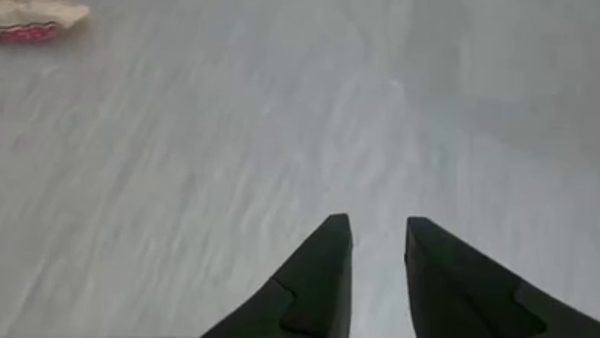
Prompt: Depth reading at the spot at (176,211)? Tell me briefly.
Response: Roughly 8.2 inches.

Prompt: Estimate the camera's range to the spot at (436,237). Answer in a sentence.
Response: I'd estimate 3.6 inches.

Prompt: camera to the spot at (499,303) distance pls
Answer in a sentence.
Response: The depth is 2.6 inches.

